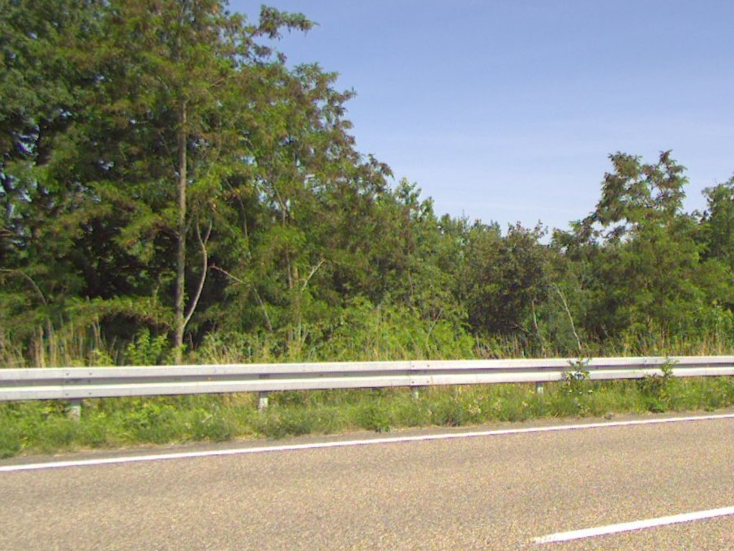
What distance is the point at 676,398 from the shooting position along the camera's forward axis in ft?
37.8

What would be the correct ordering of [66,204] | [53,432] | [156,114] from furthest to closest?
[156,114] > [66,204] > [53,432]

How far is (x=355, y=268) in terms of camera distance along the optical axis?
2514 centimetres

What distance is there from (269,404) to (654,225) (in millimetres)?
13959

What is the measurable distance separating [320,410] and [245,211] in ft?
44.9

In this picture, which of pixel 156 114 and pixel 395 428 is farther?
pixel 156 114

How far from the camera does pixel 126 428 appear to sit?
8.36m

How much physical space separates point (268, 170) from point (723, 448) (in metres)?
15.5

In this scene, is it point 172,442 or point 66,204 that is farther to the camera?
point 66,204

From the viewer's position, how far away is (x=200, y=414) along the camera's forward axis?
8.76m

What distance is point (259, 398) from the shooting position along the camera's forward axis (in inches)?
366

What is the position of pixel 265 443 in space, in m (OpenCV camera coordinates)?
(-1.02, 1.64, 8.18)

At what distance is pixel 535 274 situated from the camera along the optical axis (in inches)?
804

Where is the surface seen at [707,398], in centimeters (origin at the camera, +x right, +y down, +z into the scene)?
(526, 182, 1180)

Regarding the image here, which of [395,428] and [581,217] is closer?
[395,428]

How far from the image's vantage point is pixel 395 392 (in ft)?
33.3

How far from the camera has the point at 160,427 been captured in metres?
8.52

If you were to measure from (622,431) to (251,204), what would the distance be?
14971 millimetres

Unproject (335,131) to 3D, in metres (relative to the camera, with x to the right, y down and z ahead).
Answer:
(-0.79, -3.66, 21.59)

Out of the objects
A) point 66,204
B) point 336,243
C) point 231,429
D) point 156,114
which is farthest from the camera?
point 336,243

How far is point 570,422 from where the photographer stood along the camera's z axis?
964 cm

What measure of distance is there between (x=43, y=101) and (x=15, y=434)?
45.0ft

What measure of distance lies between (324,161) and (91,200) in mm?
6523
